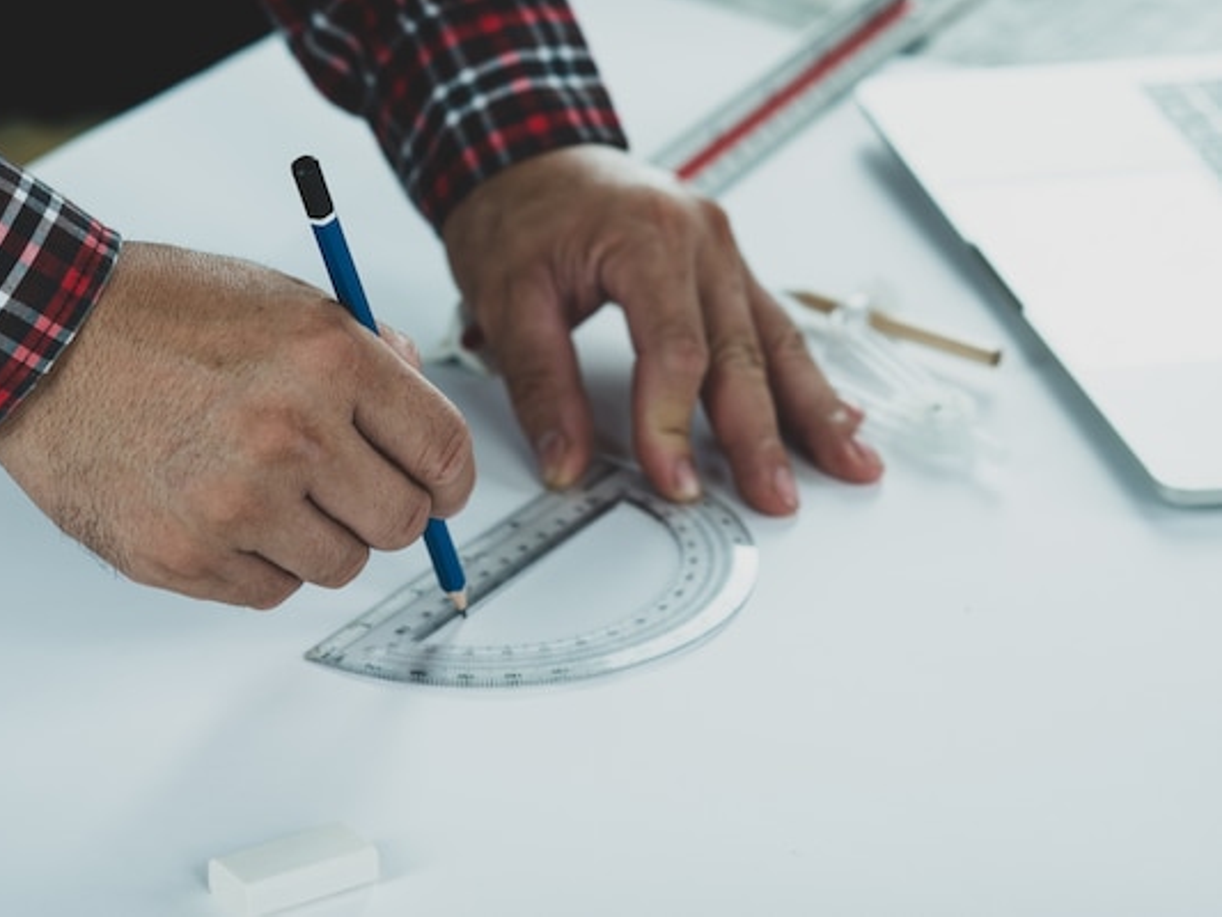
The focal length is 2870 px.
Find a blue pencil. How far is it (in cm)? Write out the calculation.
Position in the image: (365, 317)
Edge pixels: (301, 157), (461, 610)
Size in the image = sqrt((461 - 301)^2 + (610 - 157)^2) = 480 px
True size ≈ 14.5 cm
Depth = focal length * true size / size in the image = 2870 * 14.5 / 480 = 86.7 cm
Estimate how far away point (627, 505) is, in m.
0.992
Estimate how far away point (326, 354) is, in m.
0.862
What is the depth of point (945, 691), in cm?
88.8
